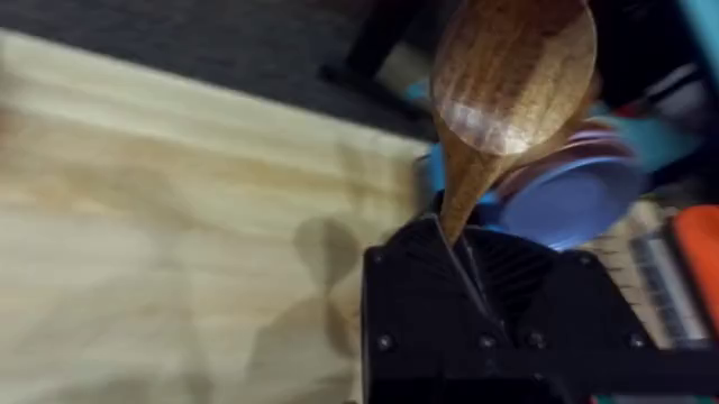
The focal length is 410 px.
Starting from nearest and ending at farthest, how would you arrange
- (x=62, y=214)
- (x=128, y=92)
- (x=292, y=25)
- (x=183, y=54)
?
(x=62, y=214) < (x=128, y=92) < (x=183, y=54) < (x=292, y=25)

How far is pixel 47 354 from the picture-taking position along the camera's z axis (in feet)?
1.02

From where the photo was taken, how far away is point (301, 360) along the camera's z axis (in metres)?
0.39

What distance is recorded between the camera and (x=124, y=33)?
56.21 inches

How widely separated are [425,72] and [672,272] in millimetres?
1432

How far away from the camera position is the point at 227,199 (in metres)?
0.43

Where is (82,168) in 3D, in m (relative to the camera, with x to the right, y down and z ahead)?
(-0.258, -0.035, 0.386)

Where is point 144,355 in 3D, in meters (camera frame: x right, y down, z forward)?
(-0.174, 0.123, 0.337)

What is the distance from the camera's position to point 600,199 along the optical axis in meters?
0.51

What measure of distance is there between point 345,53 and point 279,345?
171.8cm

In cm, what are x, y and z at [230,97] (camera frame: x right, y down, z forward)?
(-15.2, -13.3, 49.8)

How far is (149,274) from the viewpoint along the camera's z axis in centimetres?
36.8

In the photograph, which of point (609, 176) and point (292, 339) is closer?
point (292, 339)

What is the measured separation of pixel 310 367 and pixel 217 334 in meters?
0.09

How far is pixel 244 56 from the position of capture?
161.4 cm

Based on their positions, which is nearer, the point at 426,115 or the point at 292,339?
the point at 292,339

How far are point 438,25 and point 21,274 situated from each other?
2399 millimetres

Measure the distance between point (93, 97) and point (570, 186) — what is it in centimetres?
53.8

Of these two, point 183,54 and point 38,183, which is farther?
point 183,54

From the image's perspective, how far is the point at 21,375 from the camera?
300 mm

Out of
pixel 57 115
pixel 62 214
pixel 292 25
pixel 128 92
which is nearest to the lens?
pixel 62 214

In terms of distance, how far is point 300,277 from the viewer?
42.7 cm

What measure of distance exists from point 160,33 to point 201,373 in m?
1.50
